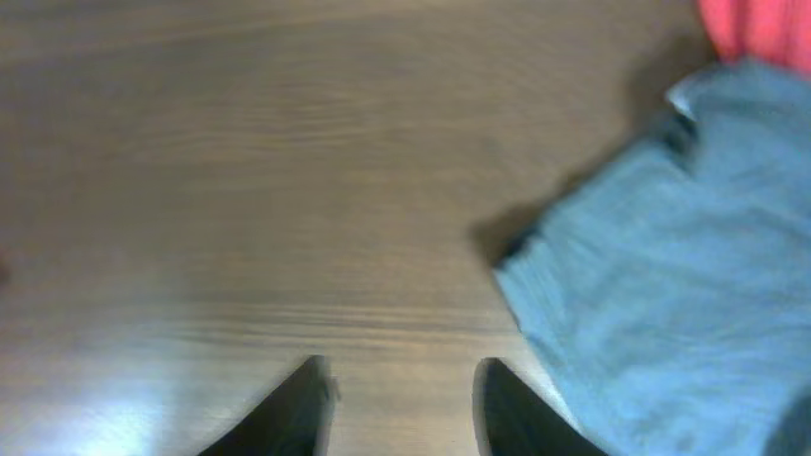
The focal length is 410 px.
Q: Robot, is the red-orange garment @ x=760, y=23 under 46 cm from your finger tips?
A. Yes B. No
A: A
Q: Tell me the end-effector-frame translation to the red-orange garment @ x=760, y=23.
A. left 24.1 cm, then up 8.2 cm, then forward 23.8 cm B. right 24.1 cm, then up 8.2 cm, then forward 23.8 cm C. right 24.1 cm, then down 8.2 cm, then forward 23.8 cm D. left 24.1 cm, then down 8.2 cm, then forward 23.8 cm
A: B
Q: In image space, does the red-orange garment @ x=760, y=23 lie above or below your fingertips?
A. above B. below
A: A
